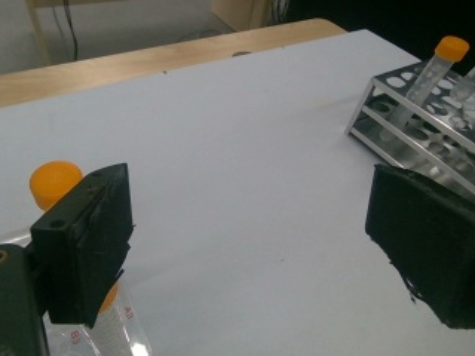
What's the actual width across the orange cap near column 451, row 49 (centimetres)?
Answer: 2.1
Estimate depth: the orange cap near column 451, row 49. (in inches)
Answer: 9.9
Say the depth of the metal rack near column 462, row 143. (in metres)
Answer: 0.265
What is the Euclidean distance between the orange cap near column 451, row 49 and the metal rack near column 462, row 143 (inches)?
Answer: 3.0
